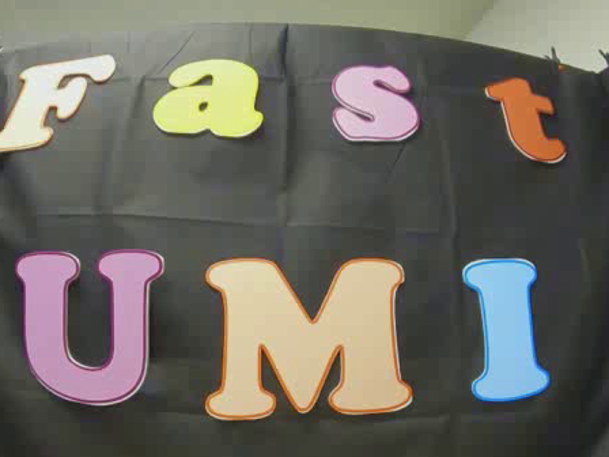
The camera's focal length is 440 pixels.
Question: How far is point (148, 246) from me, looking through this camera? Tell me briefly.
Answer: From the lens, point (148, 246) is about 70.5 cm away.

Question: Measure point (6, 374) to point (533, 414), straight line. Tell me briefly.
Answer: The distance separating point (6, 374) and point (533, 414) is roughly 98.0 cm.

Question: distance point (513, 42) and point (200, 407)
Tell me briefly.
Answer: The distance of point (513, 42) from point (200, 407) is about 245.0 cm.

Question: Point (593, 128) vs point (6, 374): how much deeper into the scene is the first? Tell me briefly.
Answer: Measured from the camera, point (593, 128) sits behind point (6, 374) by 28.3 cm.

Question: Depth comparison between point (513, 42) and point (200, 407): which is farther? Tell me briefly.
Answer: Between point (513, 42) and point (200, 407), the greater distance from the camera belongs to point (513, 42).

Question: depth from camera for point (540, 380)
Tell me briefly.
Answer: Point (540, 380) lies at roughly 67.5 cm from the camera.

